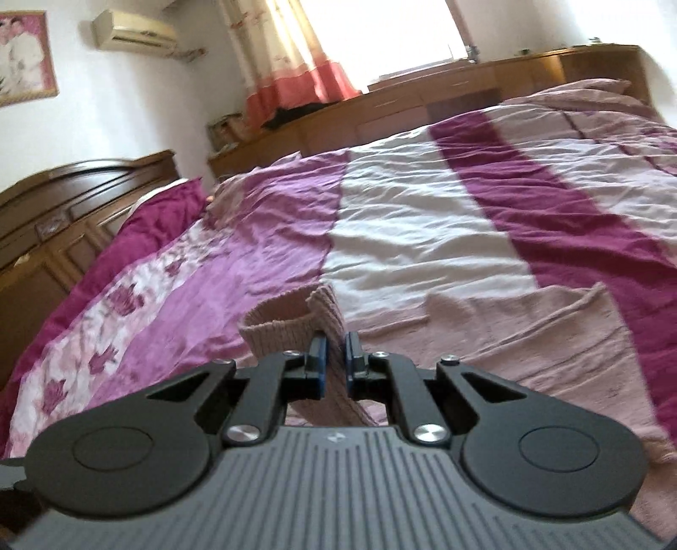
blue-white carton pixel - not visible
pink-hemmed curtain position in the image - column 292, row 55
3D dist the spot at column 493, row 168 to the spot at column 176, row 135 - 2.20 meters
farther target (the spot at column 118, row 222, the spot at column 76, row 247) - the spot at column 118, row 222
